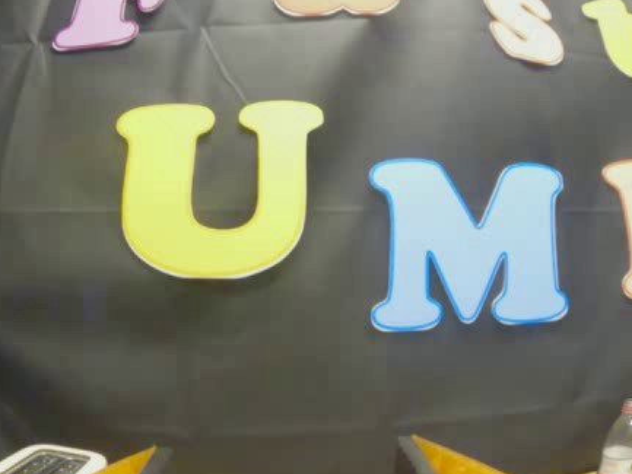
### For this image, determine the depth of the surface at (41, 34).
31.0 in from the camera.

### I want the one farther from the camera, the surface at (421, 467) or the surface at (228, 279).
Farther: the surface at (228, 279)

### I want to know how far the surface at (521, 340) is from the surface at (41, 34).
Around 46.6 in, point to point.

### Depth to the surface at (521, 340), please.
About 29.6 in from the camera.

